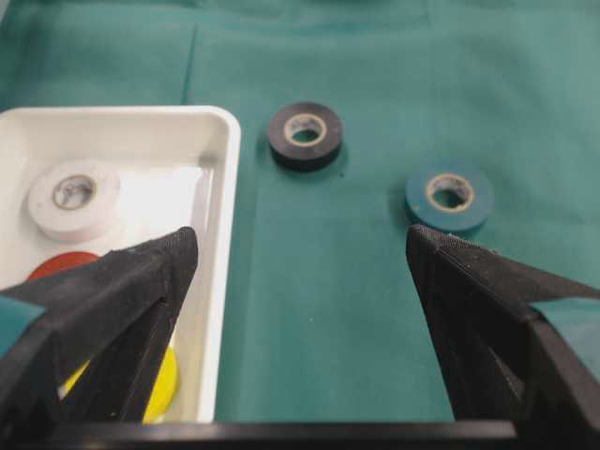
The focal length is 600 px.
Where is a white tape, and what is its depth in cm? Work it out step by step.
Location: (73, 197)
Edge pixels: (28, 200), (116, 200)
Span in the image = 116 - 28 = 88 px
Physical span ~ 7.4 cm
Distance from the camera = focal length * physical span / span in the image = 600 * 7.4 / 88 = 50.5 cm
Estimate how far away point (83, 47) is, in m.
0.622
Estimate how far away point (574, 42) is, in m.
0.599
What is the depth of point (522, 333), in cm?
9.4
